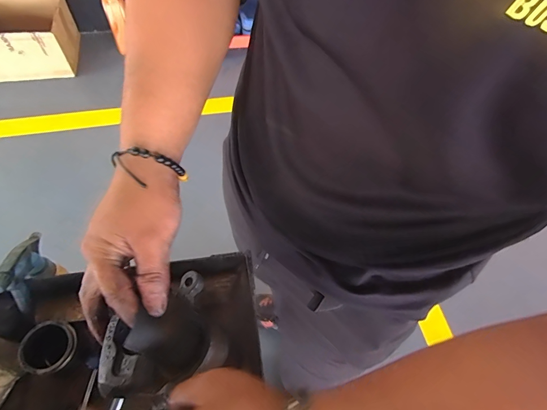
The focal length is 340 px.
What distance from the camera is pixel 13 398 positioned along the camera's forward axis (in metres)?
0.356

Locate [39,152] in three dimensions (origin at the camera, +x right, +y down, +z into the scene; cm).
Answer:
(-101.4, -22.7, 147.7)

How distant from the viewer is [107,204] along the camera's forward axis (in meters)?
0.271

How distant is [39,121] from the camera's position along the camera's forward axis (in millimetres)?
1550

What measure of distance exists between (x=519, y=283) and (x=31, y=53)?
77.07 inches

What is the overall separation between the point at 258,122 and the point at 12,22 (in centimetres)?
194.4

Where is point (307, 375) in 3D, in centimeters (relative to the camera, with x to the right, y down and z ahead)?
(5.6, 28.6, 57.1)

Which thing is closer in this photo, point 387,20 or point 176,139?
point 387,20

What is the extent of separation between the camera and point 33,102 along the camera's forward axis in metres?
1.581

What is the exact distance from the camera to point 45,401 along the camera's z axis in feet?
1.187

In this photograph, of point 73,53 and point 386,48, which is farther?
point 73,53

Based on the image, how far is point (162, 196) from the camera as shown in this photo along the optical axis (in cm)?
27.0

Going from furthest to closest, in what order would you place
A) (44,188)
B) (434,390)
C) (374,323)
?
(44,188)
(374,323)
(434,390)

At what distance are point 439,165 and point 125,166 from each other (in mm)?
227

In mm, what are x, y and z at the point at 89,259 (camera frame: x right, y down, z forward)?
(-138, 41, 255)

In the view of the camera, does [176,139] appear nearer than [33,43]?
Yes

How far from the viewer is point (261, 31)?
10.35 inches

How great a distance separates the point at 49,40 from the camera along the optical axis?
4.950 feet

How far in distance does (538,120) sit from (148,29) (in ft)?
0.936

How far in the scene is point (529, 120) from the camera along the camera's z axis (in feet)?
0.471

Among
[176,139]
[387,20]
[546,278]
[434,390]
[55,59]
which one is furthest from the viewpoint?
[55,59]

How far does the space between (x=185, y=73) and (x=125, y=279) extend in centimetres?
17.8

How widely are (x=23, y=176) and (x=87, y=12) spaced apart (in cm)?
98.6
